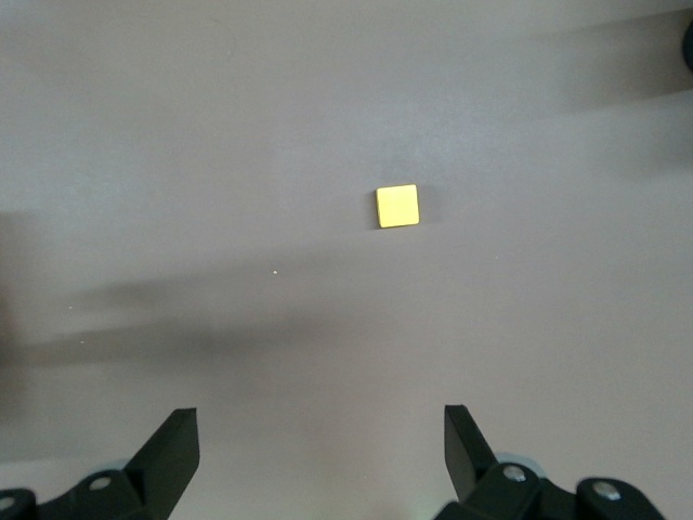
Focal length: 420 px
Could you estimate how far the yellow block at column 397, row 205 is from the camera in mm?
=> 529 mm from the camera.
From the camera's point of view, is point column 666, row 455 more than 300 mm away? (Y/N)
=> Y
Measure point column 631, row 144 to the yellow block at column 397, row 205, straight line. (in mm)
=> Close to 323 mm.
What is the direct line distance between point column 59, row 332 and point column 528, row 235 in mm?
=> 697 mm
distance from camera to point column 631, row 144 in mm?
=> Looks like 547 mm.
How far away does point column 79, row 137 sit from the point where this was shot in mm?
=> Roughly 571 mm.
Estimate the camera's range to point column 528, row 235. (in mm)
=> Around 572 mm.
